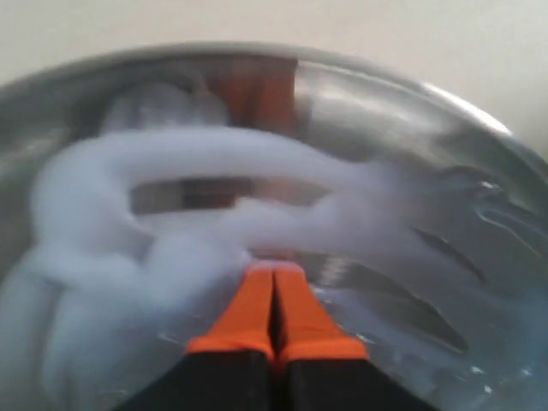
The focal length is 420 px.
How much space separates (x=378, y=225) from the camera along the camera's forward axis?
4.80 inches

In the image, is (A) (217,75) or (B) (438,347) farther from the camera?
(B) (438,347)

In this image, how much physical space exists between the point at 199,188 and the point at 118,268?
30 millimetres

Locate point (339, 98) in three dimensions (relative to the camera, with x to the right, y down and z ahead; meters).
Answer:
(0.018, -0.024, 0.114)

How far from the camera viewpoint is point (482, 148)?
0.400ft

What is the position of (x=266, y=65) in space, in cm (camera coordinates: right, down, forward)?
(-0.2, -3.1, 10.8)

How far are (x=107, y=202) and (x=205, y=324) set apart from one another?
1.71 inches

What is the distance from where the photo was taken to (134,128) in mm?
106

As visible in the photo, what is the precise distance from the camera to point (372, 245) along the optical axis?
0.403ft

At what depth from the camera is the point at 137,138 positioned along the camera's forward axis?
107 mm

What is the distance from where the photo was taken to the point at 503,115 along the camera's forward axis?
0.401ft

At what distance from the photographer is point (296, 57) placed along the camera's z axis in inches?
4.34

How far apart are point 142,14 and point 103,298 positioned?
75mm

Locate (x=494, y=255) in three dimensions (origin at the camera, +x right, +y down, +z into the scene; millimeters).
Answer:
(66, 21, 127)

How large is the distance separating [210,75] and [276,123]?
2.1 centimetres

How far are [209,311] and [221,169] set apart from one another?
40 millimetres

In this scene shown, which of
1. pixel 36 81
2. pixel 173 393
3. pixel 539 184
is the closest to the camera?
pixel 173 393

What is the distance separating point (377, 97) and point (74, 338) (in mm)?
105

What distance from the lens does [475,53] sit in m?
0.118

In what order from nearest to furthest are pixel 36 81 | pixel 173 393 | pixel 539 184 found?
1. pixel 173 393
2. pixel 36 81
3. pixel 539 184

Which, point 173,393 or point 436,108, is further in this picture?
point 436,108

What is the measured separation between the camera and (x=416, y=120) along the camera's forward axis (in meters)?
0.118

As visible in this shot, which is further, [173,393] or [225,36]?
[225,36]
